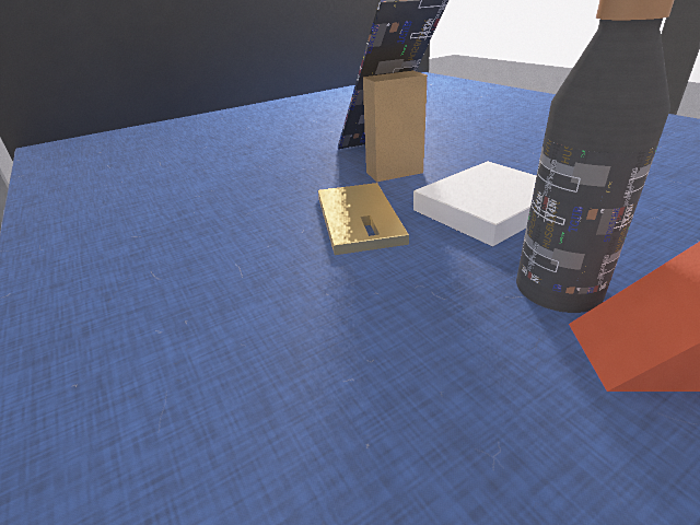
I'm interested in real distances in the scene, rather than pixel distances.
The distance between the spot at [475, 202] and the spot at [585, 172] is 138 mm.
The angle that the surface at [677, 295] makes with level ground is 47 degrees.
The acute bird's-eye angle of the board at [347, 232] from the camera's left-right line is 80 degrees.
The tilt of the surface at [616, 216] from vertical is 0 degrees.
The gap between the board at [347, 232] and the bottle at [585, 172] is 87 mm.
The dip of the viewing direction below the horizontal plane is 33 degrees.
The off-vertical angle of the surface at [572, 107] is 21 degrees.
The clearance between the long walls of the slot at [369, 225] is 9 mm.
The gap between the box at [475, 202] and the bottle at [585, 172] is 34 mm.
